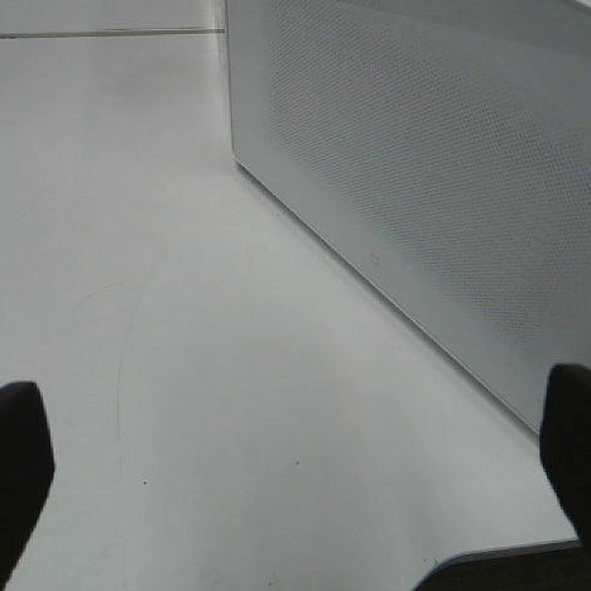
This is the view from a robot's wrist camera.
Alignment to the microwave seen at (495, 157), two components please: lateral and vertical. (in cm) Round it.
Right by 10 centimeters; up by 2 centimeters
